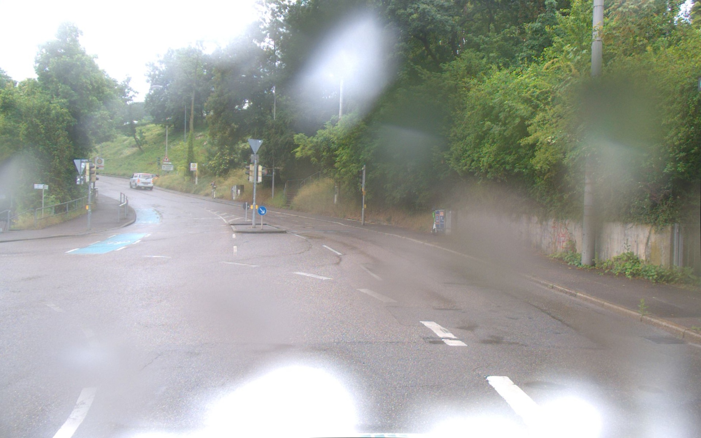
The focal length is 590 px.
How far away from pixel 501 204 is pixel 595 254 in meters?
6.95

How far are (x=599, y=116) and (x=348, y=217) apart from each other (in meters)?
25.6

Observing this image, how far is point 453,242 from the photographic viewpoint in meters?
23.1

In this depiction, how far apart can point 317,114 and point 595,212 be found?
40137mm

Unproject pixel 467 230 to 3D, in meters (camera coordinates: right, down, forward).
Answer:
(4.83, 0.64, 25.50)

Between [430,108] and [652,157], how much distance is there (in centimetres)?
1369

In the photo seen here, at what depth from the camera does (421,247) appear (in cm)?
2125

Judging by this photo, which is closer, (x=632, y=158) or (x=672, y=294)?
(x=672, y=294)

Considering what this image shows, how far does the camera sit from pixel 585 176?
52.5ft

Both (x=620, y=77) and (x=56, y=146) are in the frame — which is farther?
(x=56, y=146)

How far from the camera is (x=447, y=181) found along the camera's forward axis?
26.9m

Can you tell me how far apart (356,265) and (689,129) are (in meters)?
8.40

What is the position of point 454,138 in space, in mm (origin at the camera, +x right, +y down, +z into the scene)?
(3715, -2781, 22336)

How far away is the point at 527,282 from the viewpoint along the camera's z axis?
12.8 metres

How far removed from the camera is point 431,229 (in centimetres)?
2887

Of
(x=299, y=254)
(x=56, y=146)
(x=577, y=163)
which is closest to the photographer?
(x=577, y=163)

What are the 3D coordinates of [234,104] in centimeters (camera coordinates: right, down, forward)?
(-1095, -957, 5320)

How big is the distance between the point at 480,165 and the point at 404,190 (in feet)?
39.0

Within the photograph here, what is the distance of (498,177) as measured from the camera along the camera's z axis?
21.9m

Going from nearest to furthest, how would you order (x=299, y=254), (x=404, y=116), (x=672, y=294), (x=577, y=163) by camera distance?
1. (x=672, y=294)
2. (x=577, y=163)
3. (x=299, y=254)
4. (x=404, y=116)

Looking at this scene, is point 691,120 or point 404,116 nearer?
point 691,120

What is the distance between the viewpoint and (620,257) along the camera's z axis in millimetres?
14404

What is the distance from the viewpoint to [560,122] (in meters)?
16.4
